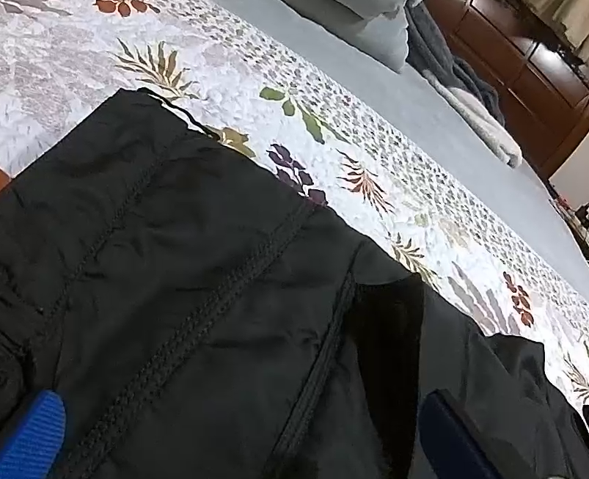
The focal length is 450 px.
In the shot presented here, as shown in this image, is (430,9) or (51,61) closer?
(51,61)

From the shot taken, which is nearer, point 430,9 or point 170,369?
point 170,369

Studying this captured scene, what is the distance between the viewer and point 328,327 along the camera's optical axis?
6.50 inches

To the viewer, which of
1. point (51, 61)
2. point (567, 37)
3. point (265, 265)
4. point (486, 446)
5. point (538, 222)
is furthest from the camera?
point (567, 37)

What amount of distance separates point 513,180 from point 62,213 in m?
1.259

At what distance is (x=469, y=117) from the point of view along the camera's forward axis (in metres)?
1.294

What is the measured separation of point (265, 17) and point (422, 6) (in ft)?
2.864

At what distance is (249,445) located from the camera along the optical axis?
4.73 inches

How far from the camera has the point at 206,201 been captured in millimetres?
172

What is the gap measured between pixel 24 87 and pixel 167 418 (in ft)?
0.666

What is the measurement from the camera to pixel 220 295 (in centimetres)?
14.8

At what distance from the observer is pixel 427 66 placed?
1346 millimetres

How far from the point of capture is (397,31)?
1083 mm

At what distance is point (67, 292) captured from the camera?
0.380ft

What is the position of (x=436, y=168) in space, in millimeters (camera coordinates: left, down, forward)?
(-230, -117, 697)

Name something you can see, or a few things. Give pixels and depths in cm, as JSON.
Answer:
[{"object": "pants", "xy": [210, 320], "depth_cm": 14.0}]

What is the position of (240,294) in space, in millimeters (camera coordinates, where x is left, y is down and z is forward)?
(19, 19, 154)

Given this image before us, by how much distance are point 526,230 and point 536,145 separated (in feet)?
4.109
